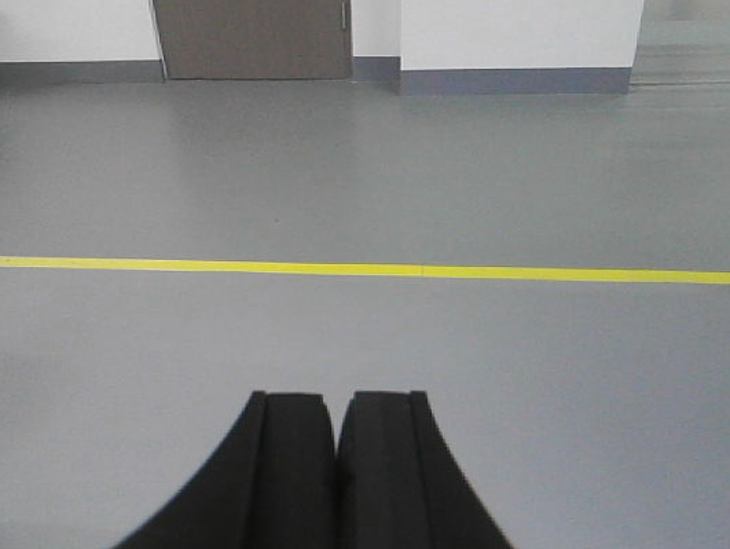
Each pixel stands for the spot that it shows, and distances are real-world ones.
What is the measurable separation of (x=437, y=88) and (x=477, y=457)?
6.839 ft

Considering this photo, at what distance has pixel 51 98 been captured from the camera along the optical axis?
3170 mm

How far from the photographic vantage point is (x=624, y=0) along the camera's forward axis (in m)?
2.758

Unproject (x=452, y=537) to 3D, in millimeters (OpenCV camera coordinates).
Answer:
(13, 40, 107)

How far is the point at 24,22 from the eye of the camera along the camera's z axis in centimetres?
322.7

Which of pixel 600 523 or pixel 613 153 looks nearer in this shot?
pixel 600 523

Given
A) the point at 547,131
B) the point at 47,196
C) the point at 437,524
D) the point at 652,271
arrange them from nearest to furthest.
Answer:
the point at 437,524
the point at 652,271
the point at 47,196
the point at 547,131

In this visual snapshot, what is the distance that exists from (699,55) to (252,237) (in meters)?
2.186

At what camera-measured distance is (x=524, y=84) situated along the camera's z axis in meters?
2.954

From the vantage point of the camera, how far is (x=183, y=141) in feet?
8.706

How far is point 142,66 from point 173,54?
17.7 centimetres

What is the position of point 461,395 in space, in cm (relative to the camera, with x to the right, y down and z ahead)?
(19.4, 24.5, 139.4)

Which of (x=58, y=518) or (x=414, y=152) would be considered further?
(x=414, y=152)

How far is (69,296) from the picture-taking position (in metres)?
1.742

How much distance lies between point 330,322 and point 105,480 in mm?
605

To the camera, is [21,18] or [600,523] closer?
[600,523]

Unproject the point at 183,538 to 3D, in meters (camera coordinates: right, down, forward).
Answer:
(-0.026, 0.038, 0.099)

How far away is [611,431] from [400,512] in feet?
4.288

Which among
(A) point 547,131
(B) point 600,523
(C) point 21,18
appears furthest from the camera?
(C) point 21,18

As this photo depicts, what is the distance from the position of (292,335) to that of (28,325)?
653 mm

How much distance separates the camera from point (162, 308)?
1688 mm

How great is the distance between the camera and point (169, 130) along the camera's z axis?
276.6 centimetres

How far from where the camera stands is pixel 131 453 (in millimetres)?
1287
